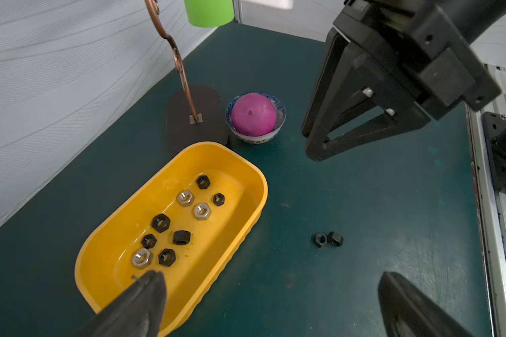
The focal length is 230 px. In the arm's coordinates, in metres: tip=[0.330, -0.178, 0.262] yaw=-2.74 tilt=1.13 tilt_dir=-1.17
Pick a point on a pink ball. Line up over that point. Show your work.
Pink ball: at (254, 114)
Spot straight below the gripper: (272, 325)
Gap right in the picture ≈ -0.033 m
Gap up in the picture ≈ 0.279 m
Picture right, in the arm's axes = (cos(yaw), sin(yaw)) = (cos(-2.74), sin(-2.74)) = (-0.920, -0.391)
Picture up, in the arm's axes = (-sin(yaw), cos(yaw)) = (0.391, -0.920)
Move = gap right × picture right + gap up × picture up = -0.033 × (-0.920, -0.391) + 0.279 × (0.391, -0.920) = (0.139, -0.244) m
Target = tip + move = (0.330, -0.178) + (0.139, -0.244) = (0.469, -0.422) m
Length of the move = √(0.139² + (-0.244)²) = 0.281 m
Lined up before the move (within 0.02 m)? 0.281 ≥ 0.02, so no
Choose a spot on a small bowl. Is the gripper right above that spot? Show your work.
Small bowl: at (257, 137)
Spot straight below the gripper: (272, 325)
Gap right in the picture ≈ -0.027 m
Gap up in the picture ≈ 0.255 m
Picture right, in the arm's axes = (cos(yaw), sin(yaw)) = (cos(-2.74), sin(-2.74)) = (-0.920, -0.391)
Picture up, in the arm's axes = (-sin(yaw), cos(yaw)) = (0.391, -0.920)
Move = gap right × picture right + gap up × picture up = -0.027 × (-0.920, -0.391) + 0.255 × (0.391, -0.920) = (0.125, -0.224) m
Target = tip + move = (0.330, -0.178) + (0.125, -0.224) = (0.455, -0.402) m
Length of the move = √(0.125² + (-0.224)²) = 0.257 m
Lined up (within 0.02 m)? 0.257 ≥ 0.02, so no
